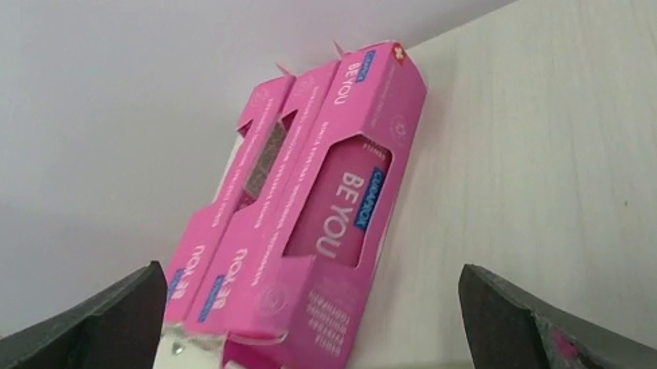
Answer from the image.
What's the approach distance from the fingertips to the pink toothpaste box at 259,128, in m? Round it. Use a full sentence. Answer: The gripper's remaining advance to be level with the pink toothpaste box at 259,128 is 0.14 meters.
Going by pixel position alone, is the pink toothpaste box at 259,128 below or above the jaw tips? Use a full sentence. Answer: In the picture, the pink toothpaste box at 259,128 is above the jaw tips.
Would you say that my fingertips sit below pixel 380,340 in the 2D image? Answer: No.
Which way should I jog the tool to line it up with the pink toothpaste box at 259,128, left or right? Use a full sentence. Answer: For alignment with the pink toothpaste box at 259,128, the direction of travel is left.
